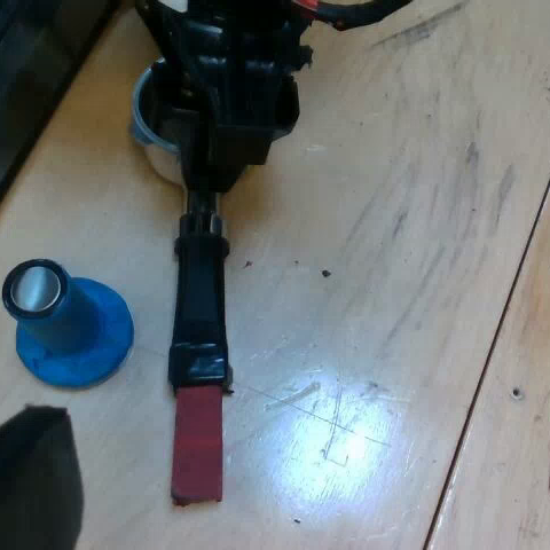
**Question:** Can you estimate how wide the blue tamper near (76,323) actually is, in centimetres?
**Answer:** Around 4.8 centimetres.

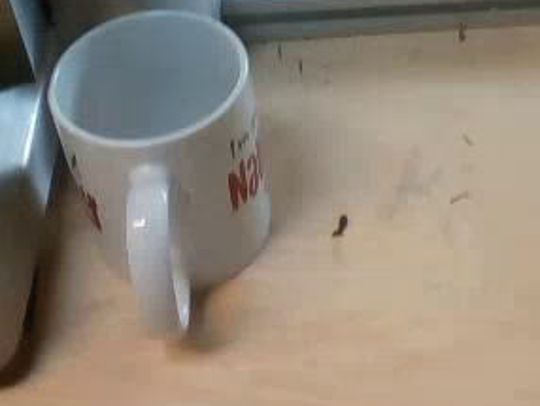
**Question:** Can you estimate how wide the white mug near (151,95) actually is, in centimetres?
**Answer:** Around 7.3 centimetres.

